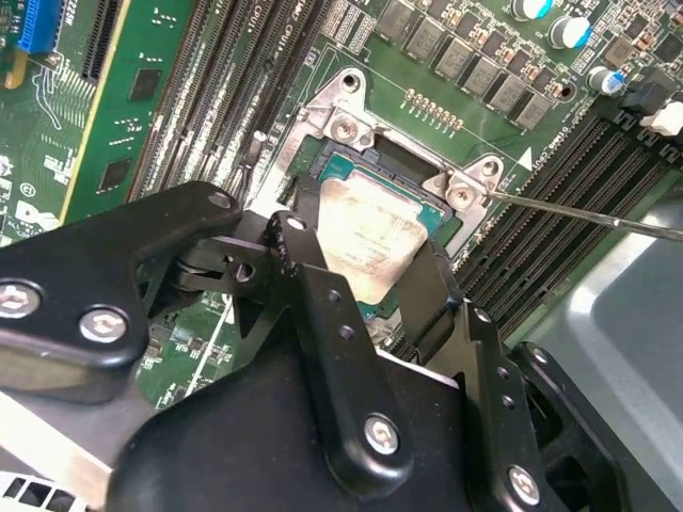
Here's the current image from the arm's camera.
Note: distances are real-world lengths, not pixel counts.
How far would I have to move to get from the point at x=205, y=83 to the point at x=564, y=253 in a straight line? -> 14.2 cm
Which of the point at x=527, y=337 or the point at x=118, y=172 is the shorter distance from the camera? -> The point at x=118, y=172
Estimate how far from the lens the point at x=205, y=83 is. -> 13.0 cm
Depth to the point at x=58, y=28, please. -> 12.4 cm
Determine whether the point at x=17, y=126 or the point at x=564, y=253 is closer to the camera. -> The point at x=17, y=126
Find the distance between the point at x=17, y=126 and the point at x=647, y=401. -> 22.1 cm
Check: the point at x=647, y=401 nearer than 28 cm to camera? Reply YES or NO. -> YES
Work out how far the point at x=58, y=28 is from the point at x=118, y=172. -> 4.5 cm
